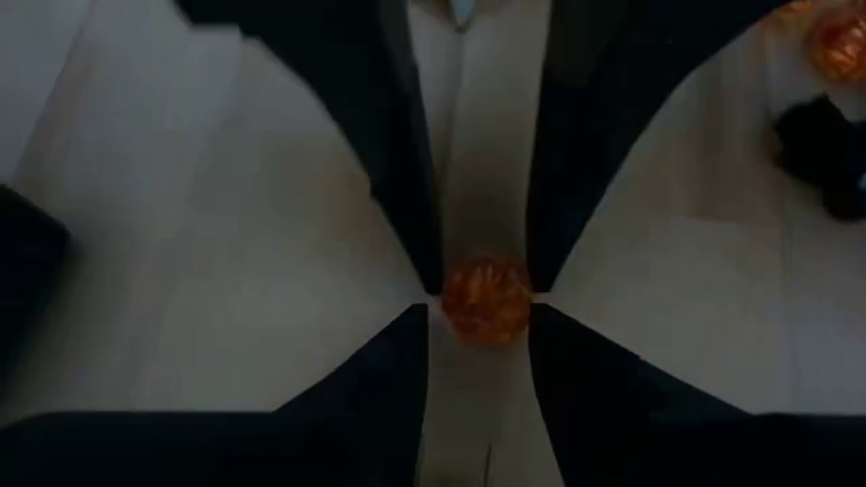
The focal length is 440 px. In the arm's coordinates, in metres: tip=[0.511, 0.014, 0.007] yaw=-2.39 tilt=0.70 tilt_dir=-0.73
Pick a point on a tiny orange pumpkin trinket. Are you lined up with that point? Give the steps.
Tiny orange pumpkin trinket: pixel (489, 292)
Where the gripper would land if lowered vertically: (481, 319)
Gap right in the image ≈ 0.001 m
Gap up in the image ≈ 0.005 m
Image right, in the arm's axes = (cos(yaw), sin(yaw)) = (cos(-2.39), sin(-2.39)) = (-0.731, -0.683)
Image up, in the arm's axes = (-sin(yaw), cos(yaw)) = (0.683, -0.731)
Move = gap right × image right + gap up × image up = 0.001 × (-0.731, -0.683) + 0.005 × (0.683, -0.731) = (0.003, -0.004) m
Goal = tip + move = (0.511, 0.014) + (0.003, -0.004) = (0.514, 0.010) m
Length of the move = √(0.003² + (-0.004)²) = 0.005 m
Lined up (within 0.02 m)? 0.005 < 0.02, so yes
